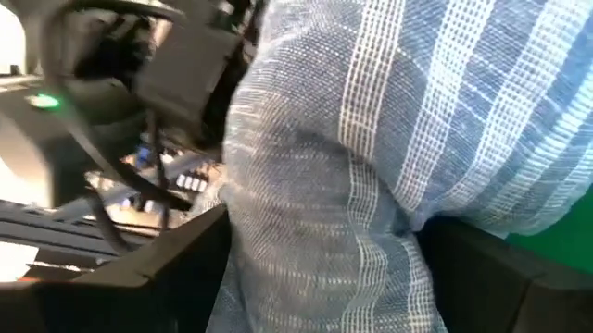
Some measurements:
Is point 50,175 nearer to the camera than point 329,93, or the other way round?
point 329,93
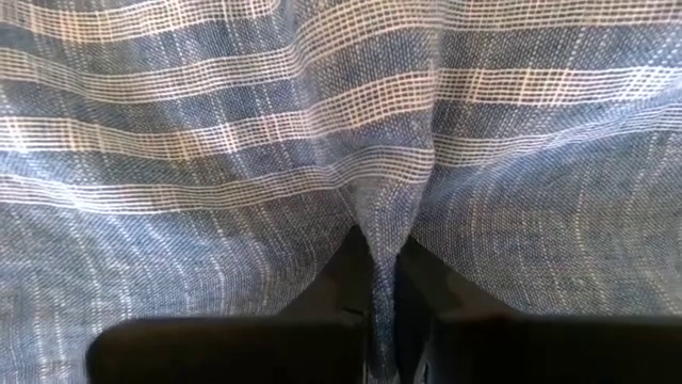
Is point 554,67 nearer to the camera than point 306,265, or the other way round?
point 554,67
